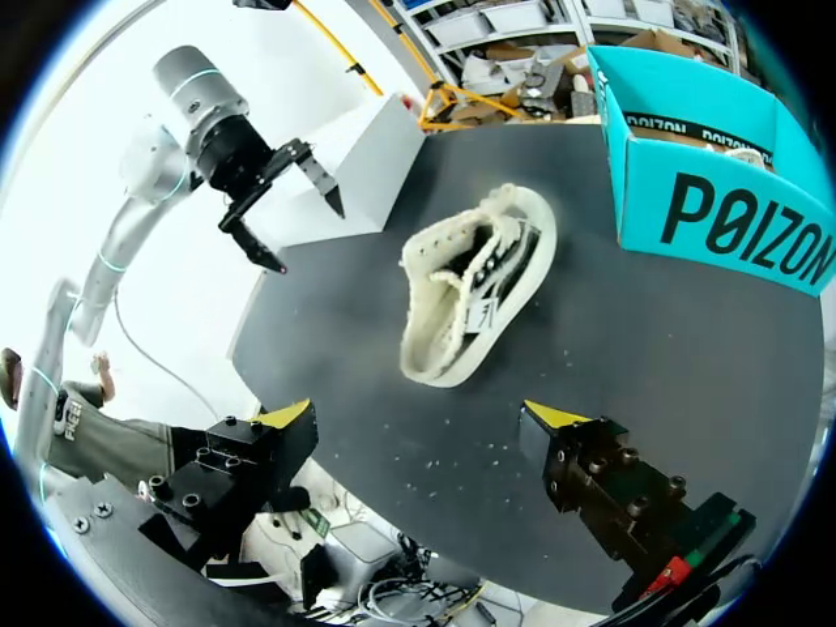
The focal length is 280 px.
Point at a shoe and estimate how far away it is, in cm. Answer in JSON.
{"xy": [477, 264], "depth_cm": 23.4}
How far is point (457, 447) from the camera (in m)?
0.269
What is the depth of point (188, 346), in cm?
112.6
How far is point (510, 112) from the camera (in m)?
1.501
